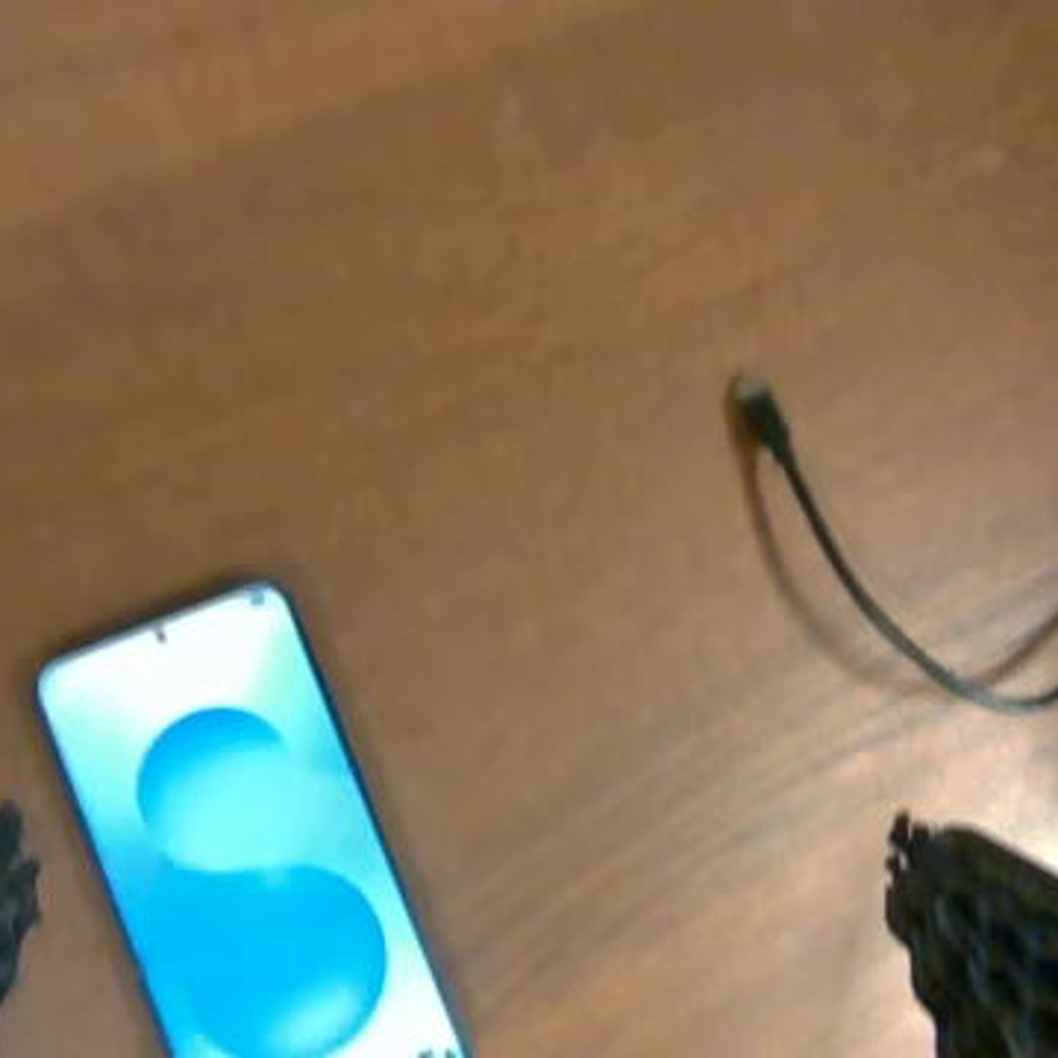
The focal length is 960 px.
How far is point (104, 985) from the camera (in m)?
0.264
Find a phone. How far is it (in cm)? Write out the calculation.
Location: (189, 709)
Endpoints: (117, 909), (372, 811)
Apparent size = sqrt((372 - 117)**2 + (909 - 811)**2) = 273 px
True size ~ 7.4 cm
Depth = focal length * true size / apparent size = 960 * 7.4 / 273 = 26.0 cm
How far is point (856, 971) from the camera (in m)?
0.303
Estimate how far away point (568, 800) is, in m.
0.294
